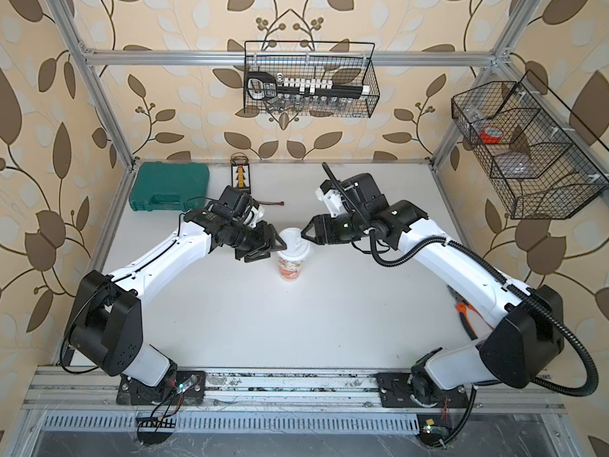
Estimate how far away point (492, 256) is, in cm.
98.5
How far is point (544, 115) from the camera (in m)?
0.753
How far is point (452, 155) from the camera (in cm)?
121.2
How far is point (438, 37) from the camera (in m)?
0.911
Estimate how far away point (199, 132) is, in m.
1.169
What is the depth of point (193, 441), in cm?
69.4
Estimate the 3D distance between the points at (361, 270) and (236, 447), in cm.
53.3
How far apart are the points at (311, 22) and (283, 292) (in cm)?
75.1
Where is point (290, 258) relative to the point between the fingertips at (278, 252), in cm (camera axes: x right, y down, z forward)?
3.0, 1.3, -1.3
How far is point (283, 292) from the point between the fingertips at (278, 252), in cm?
17.1
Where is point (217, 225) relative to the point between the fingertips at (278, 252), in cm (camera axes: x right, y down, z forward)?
-12.3, -8.7, -20.9
